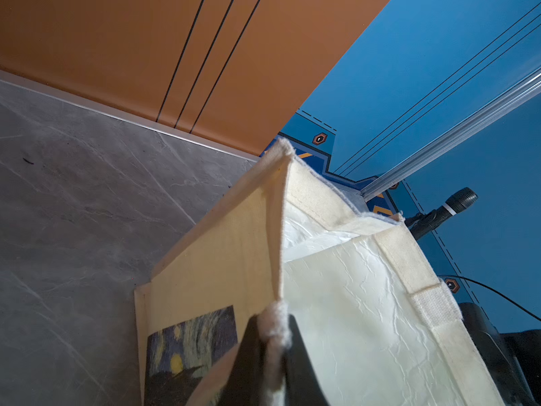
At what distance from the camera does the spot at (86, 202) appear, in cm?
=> 31.5 cm
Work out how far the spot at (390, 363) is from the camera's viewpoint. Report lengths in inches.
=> 9.3 in
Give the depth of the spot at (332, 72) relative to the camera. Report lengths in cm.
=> 51.5 cm
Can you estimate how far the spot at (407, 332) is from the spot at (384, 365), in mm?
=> 40 mm
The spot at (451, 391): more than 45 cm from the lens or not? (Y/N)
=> N
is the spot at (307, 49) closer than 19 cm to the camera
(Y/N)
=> N
